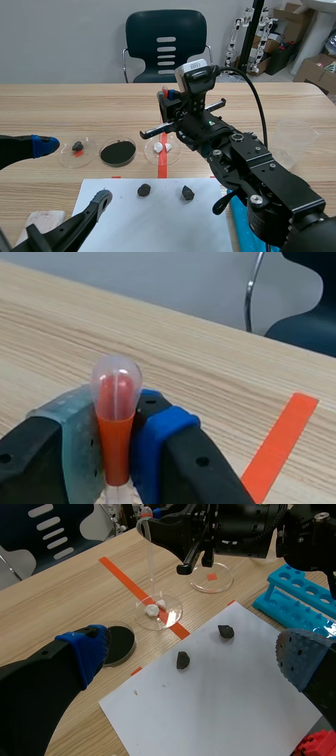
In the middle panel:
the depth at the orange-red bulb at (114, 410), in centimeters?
10 cm
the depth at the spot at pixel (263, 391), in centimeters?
37 cm
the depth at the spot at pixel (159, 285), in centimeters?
105 cm
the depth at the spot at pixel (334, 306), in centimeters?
98 cm
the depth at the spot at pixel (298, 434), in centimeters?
33 cm
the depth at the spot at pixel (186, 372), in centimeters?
39 cm
